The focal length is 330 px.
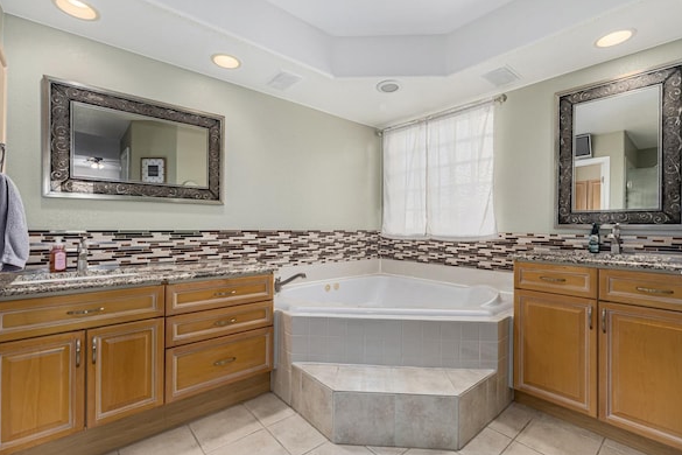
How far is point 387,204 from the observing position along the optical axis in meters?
3.58

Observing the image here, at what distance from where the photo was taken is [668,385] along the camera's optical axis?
1.51m

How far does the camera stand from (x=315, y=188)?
3.14m

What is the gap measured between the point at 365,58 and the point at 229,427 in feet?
8.56

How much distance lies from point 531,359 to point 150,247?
2.54 m

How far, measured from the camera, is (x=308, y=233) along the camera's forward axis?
10.1 feet

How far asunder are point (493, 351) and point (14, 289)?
7.81 feet

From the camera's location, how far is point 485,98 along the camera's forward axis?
2737 millimetres

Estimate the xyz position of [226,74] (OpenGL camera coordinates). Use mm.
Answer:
(-853, 1148, -2475)

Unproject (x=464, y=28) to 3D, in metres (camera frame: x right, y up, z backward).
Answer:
(0.88, 1.41, -2.30)

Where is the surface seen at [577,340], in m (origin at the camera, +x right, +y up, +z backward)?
(1.32, -0.63, -1.79)

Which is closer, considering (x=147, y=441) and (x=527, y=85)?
(x=147, y=441)

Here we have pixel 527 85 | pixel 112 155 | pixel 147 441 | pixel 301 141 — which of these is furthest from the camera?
pixel 301 141

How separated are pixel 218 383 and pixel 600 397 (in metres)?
2.13

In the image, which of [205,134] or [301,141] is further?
[301,141]

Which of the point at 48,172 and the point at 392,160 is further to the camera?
the point at 392,160

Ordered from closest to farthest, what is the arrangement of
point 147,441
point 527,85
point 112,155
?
point 147,441
point 112,155
point 527,85

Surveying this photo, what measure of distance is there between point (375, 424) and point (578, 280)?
1.36 meters

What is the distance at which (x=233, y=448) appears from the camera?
1.69m

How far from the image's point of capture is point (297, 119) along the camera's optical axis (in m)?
3.01

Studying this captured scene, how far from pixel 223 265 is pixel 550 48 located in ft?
8.43

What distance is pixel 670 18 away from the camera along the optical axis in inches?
67.5

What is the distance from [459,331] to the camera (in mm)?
1955
